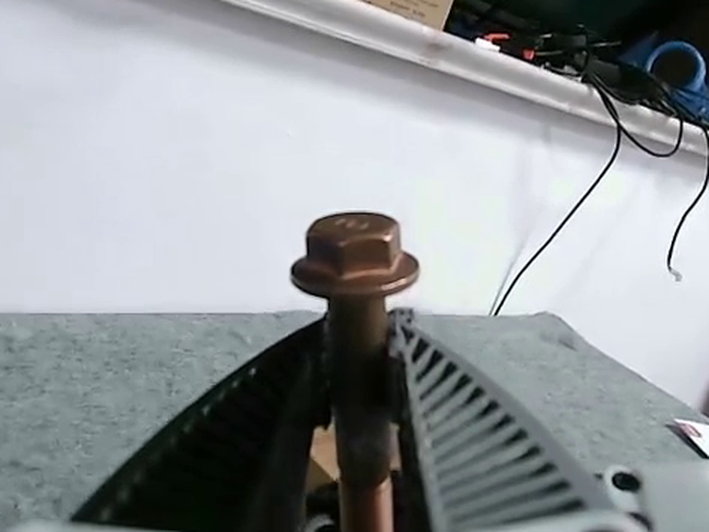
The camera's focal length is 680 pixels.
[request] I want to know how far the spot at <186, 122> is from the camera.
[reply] 474mm
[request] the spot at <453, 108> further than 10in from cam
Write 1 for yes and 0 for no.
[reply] 1
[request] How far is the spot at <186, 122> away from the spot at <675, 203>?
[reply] 639mm
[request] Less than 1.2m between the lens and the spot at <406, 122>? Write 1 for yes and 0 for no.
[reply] 1
